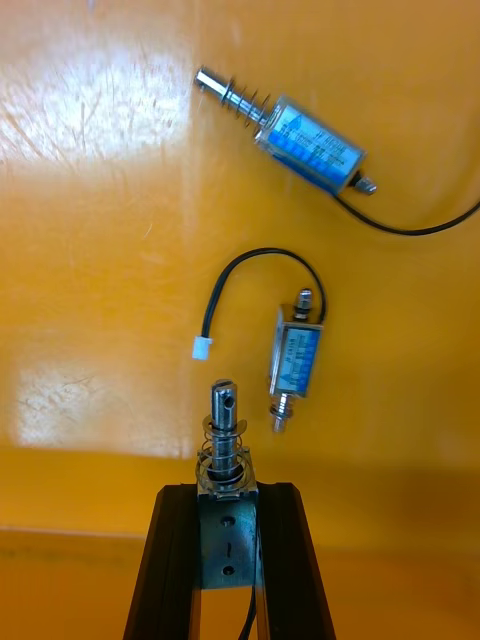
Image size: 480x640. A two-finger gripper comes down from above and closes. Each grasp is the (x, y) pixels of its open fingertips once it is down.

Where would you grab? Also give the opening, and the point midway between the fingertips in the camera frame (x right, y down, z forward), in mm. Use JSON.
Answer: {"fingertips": [[240, 181], [309, 67]], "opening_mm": 38, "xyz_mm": [13, -56, 119]}

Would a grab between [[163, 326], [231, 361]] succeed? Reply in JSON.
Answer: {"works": true}

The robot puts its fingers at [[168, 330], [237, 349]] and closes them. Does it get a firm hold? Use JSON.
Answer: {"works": true}

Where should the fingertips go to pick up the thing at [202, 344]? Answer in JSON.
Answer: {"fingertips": [[176, 325], [234, 341]]}

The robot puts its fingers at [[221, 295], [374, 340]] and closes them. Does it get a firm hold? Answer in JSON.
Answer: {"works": true}

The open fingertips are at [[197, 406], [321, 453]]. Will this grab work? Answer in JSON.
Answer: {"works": false, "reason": "slips"}

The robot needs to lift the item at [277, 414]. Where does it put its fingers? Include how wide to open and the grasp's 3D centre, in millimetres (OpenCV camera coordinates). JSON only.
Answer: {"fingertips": [[241, 352], [334, 364]], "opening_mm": 36, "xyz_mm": [22, 18, 148]}

